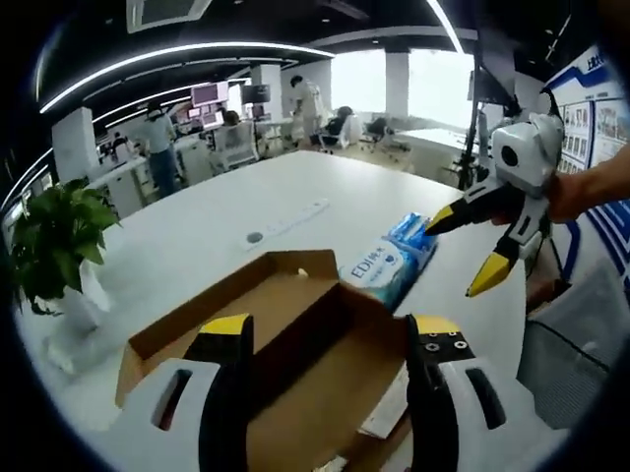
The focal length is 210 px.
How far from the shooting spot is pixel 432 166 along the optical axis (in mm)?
2125

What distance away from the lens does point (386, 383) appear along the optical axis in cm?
20.0

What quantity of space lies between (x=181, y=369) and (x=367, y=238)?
0.44 m

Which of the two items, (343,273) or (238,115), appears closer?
(343,273)

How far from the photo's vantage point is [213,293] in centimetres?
27.5

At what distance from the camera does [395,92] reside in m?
4.04

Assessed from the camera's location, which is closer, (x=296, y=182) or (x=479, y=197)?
(x=479, y=197)

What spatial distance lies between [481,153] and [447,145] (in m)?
1.22

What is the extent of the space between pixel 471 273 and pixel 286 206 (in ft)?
1.64

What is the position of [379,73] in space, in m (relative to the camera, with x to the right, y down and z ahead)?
(1.370, -3.836, 3.981)

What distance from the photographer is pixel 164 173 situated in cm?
193.5

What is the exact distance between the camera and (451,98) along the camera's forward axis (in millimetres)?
3292

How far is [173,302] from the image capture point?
0.30m

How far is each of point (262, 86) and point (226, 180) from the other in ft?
10.69

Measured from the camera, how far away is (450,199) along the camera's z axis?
24.95 inches

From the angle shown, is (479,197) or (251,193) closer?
(479,197)

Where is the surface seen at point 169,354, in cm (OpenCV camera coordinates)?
(-21.3, 17.4, 18.9)
